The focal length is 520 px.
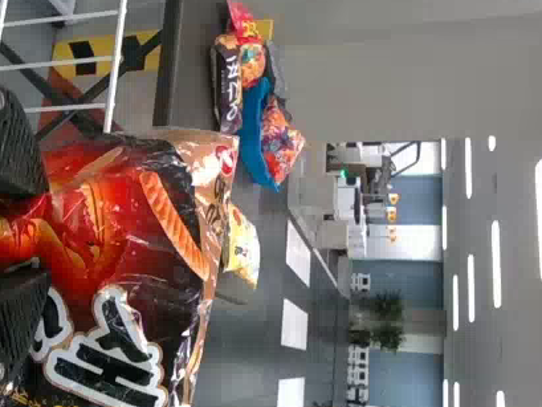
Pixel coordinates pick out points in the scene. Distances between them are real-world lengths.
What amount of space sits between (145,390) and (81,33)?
6.178ft

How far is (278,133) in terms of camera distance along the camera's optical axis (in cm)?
147.4

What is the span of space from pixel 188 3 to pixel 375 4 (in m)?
0.67

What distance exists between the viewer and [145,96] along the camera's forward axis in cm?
186.5

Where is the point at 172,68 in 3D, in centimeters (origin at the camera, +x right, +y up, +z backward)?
(-19.8, 27.1, -105.1)

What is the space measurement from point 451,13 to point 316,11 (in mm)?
380

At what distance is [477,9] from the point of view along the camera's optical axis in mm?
1509

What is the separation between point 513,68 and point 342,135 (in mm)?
676

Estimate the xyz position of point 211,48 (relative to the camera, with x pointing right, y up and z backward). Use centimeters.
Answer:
(-14.2, 36.4, -124.0)

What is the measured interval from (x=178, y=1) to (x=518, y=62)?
111.9 cm

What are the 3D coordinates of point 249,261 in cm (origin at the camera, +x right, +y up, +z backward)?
(-5.6, -15.1, -134.3)

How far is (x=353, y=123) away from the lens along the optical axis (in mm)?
2085

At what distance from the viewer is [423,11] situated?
5.056 ft

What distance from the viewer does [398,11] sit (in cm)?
155.6

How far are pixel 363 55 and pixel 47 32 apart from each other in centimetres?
109.1

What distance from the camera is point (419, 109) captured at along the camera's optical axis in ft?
6.44

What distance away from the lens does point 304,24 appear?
1.63m

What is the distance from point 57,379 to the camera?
0.518 feet
